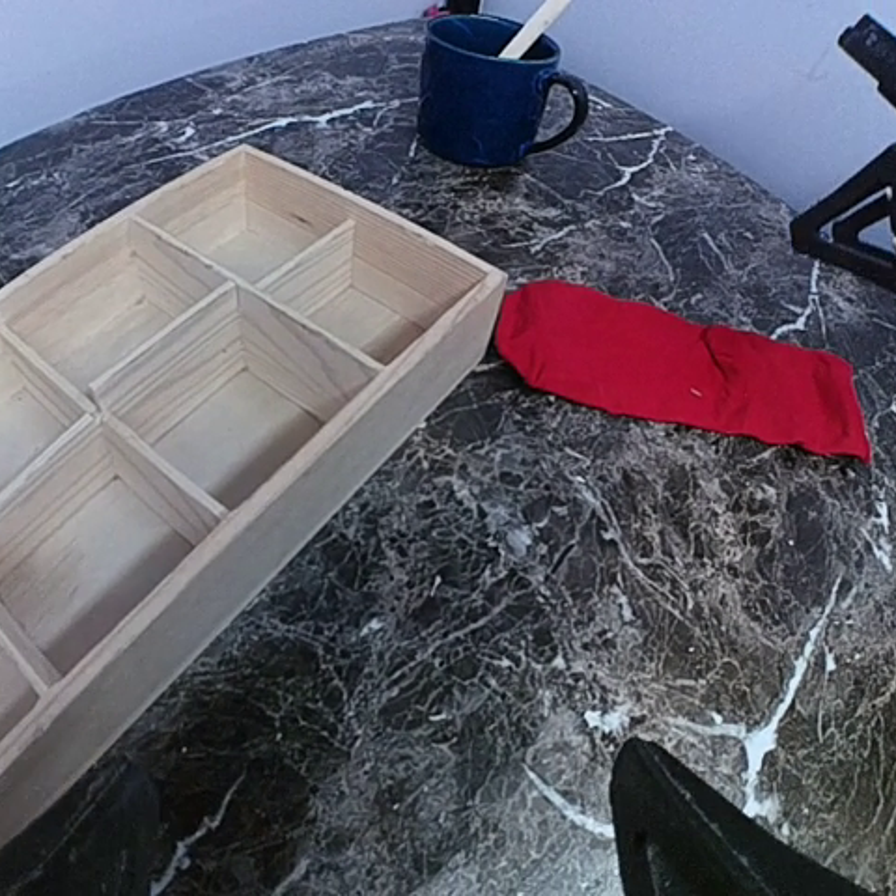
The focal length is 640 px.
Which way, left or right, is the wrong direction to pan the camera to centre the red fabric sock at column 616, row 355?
left

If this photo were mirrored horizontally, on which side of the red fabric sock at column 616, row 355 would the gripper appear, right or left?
right

